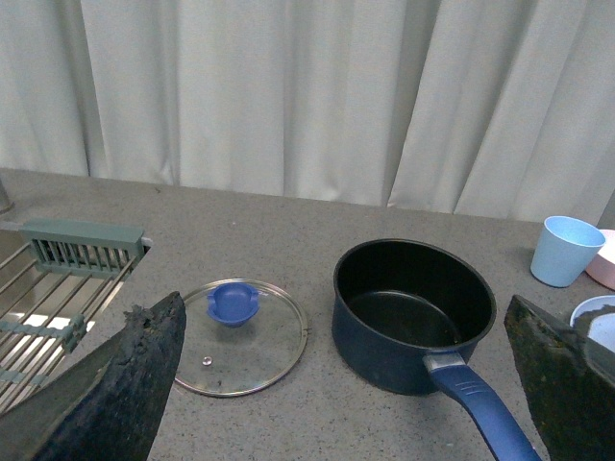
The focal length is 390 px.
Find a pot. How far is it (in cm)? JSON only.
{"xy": [415, 309], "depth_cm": 49.1}
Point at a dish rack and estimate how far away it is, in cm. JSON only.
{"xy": [71, 266], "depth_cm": 63.8}
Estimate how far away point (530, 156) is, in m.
0.640
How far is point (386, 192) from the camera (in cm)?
72.0
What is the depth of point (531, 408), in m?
0.091
